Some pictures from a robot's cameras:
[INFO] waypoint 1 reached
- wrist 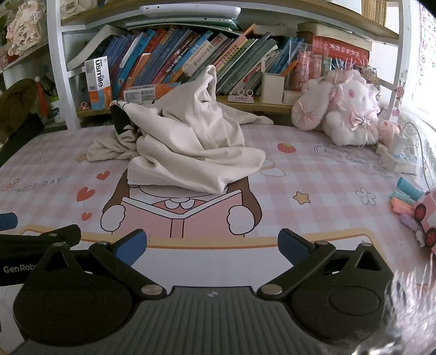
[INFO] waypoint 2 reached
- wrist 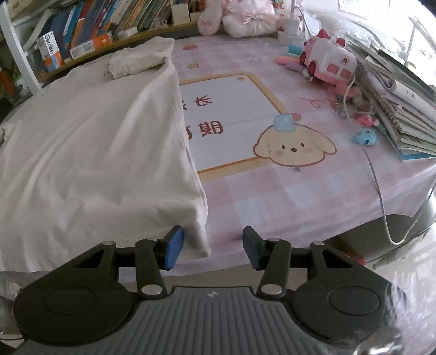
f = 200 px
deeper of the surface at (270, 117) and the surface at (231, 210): the surface at (270, 117)
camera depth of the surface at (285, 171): 0.20 metres
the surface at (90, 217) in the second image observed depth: 0.18 metres
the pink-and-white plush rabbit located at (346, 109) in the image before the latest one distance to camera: 0.35 metres
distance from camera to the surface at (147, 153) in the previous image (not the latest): 0.30 metres
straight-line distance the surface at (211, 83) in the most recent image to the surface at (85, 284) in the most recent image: 0.33 metres
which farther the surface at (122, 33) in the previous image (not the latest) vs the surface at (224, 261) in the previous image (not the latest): the surface at (122, 33) in the previous image (not the latest)
